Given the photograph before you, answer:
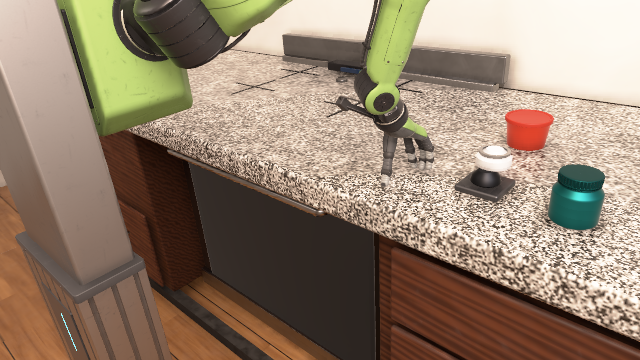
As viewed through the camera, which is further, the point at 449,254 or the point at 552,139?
the point at 552,139

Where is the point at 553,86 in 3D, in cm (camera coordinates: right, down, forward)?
(71.4, -28.6, 142.3)

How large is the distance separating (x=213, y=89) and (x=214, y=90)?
16mm

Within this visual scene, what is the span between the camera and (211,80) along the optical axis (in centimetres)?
186.9

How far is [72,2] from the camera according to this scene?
609mm

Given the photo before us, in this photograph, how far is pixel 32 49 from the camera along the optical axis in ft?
1.85

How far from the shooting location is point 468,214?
855mm

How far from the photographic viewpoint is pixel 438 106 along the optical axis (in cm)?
140.3

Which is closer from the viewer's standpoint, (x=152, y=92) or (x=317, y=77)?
(x=152, y=92)

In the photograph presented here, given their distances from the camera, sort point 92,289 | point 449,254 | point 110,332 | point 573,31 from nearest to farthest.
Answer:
point 92,289 → point 110,332 → point 449,254 → point 573,31

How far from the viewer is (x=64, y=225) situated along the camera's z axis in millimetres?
648

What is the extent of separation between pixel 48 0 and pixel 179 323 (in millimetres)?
1652

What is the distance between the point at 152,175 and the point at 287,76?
0.66m

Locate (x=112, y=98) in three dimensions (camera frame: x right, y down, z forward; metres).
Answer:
(-0.302, -0.119, 0.677)

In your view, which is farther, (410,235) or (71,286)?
(410,235)

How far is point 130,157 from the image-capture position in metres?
1.82

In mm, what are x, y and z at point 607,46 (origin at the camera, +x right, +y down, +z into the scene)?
(796, -369, 1288)

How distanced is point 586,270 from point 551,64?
90.8 centimetres

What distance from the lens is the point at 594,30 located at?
4.247 ft

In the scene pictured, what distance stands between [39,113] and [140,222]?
4.735 ft

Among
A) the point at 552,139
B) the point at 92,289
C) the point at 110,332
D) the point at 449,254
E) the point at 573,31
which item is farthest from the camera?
the point at 573,31

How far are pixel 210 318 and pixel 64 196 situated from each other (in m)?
1.39

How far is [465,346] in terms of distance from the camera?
938 mm
